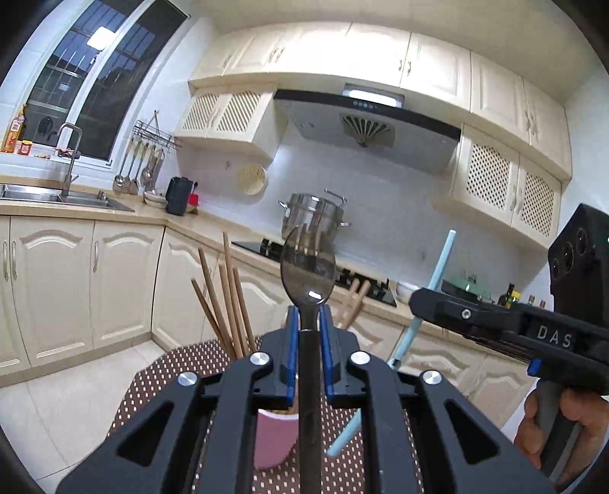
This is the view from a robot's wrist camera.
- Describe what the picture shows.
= A black gripper holds a dark spoon above a table with a brown polka-dot cover and a pink container of chopsticks, in a kitchen with cream cabinets, a sink by the window, and a steel pot on the stove under a range hood, while a hand grips a second black device at the right.
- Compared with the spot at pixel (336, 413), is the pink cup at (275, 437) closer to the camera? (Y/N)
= Y
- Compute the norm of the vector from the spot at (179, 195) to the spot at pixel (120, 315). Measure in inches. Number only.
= 30.2
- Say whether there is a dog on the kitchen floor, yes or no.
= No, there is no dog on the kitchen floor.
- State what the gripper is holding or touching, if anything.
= The gripper is holding a dark spoon upright between its jaws.
